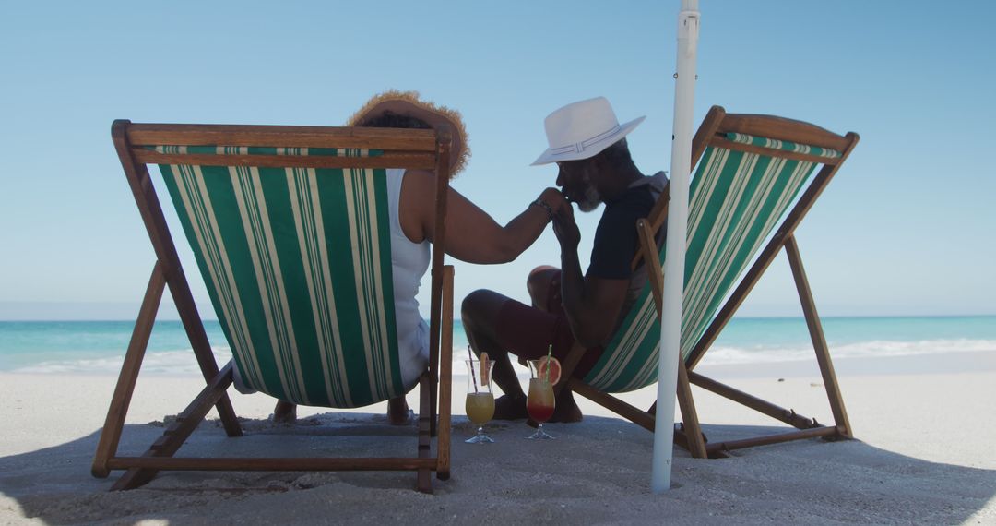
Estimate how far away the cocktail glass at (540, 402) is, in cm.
302.9
